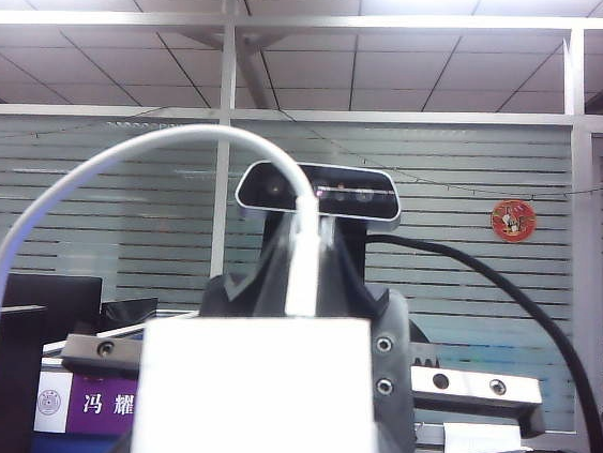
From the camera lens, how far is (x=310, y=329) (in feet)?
0.292

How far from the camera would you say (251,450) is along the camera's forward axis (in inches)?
3.24

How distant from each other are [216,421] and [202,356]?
11 millimetres

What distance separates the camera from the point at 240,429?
0.083 m

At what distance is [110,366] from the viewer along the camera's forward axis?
19.3 cm

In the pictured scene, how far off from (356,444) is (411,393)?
0.111m

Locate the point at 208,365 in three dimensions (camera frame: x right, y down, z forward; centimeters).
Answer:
(-1.6, 2.5, 8.6)

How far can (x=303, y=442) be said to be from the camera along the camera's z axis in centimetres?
8.3

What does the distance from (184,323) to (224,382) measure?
1.3cm

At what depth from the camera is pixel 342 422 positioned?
0.084 m

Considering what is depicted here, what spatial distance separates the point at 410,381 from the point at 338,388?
110mm

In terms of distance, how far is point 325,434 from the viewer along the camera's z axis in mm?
84

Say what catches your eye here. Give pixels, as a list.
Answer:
- purple sign (88, 403)
- cable (61, 190)

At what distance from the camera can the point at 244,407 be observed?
0.276 feet

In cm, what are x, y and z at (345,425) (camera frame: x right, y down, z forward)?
(0.8, 3.5, 8.4)
